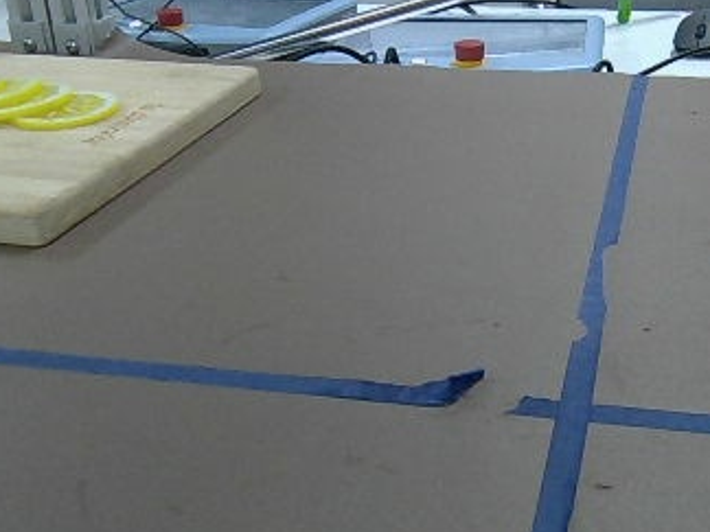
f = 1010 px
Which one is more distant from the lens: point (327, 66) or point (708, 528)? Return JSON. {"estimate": "point (327, 66)"}
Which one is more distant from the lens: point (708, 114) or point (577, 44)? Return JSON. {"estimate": "point (577, 44)"}
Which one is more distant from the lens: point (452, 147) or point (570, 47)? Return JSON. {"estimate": "point (570, 47)"}
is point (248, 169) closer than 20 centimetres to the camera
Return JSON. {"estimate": false}
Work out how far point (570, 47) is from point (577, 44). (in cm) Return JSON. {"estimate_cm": 1.2}
